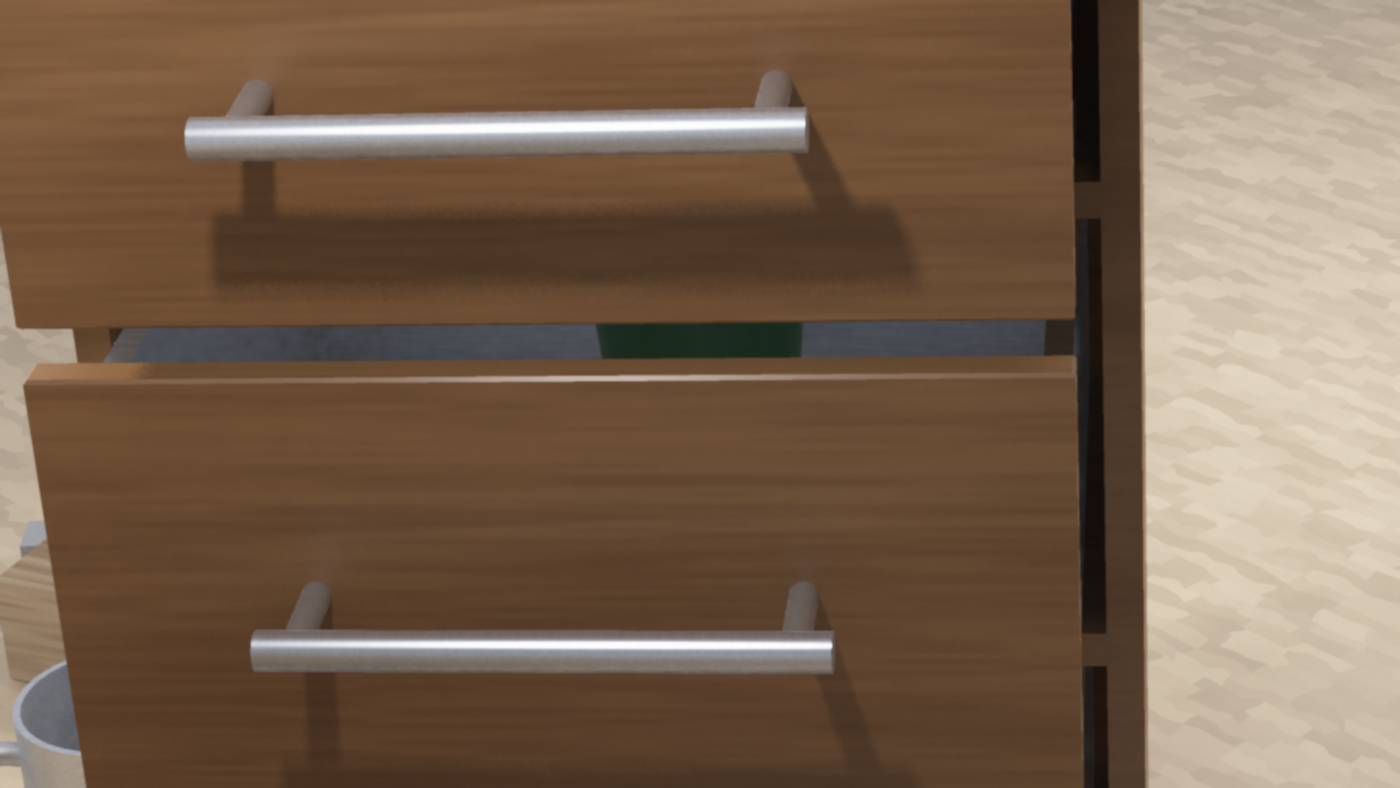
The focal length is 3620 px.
What's the camera depth reading for point x=56, y=638, in inches?
64.7

What is the distance between the camera and point x=1089, y=551, in inches?
43.3

Please tell me whether point x=450, y=417 or point x=36, y=657 is farther from the camera.
point x=36, y=657

Which lies at a shorter distance from the camera: point x=63, y=683 or point x=999, y=728?
point x=999, y=728

What's the z-distance of point x=908, y=382 from the camera, in inches?
36.2

What distance separates point x=908, y=382 from point x=63, y=683, in inches?
26.3

